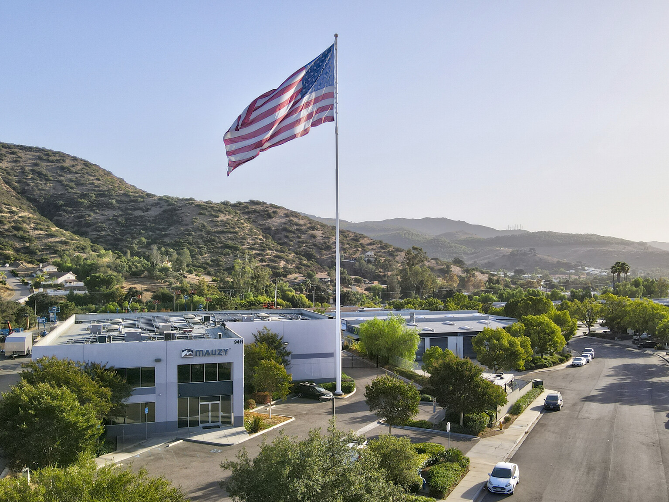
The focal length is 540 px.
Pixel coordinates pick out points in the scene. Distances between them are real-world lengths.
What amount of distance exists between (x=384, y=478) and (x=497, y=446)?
15434 mm

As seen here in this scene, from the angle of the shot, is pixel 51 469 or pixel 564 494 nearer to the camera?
pixel 51 469

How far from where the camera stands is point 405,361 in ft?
164

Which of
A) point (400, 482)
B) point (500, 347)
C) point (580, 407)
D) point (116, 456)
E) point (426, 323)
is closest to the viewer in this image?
point (400, 482)

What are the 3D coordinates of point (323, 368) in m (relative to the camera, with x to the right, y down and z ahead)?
(-0.91, 9.68, 44.55)

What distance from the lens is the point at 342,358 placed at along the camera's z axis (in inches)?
2211

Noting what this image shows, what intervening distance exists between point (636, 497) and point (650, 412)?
17953 millimetres

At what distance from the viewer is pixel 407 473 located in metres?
20.1

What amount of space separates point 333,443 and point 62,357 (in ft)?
67.4

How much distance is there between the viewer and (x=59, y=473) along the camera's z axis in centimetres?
1270

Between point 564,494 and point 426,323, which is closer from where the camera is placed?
point 564,494

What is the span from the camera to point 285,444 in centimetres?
1468

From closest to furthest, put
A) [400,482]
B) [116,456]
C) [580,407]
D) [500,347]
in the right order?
[400,482]
[116,456]
[580,407]
[500,347]

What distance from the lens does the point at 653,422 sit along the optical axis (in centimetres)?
3437

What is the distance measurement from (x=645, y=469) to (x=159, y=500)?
2300cm

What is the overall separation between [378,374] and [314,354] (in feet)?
23.8

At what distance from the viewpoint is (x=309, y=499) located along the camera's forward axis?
13174 millimetres

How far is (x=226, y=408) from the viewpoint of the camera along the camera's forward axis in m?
32.3

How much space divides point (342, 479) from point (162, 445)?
18307mm

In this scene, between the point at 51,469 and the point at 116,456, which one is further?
the point at 116,456

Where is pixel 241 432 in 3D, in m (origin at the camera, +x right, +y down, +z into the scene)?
(-5.35, 10.45, 31.17)

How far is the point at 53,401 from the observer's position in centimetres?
2215

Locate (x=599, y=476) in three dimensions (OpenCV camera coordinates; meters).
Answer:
(12.15, 10.32, 24.54)
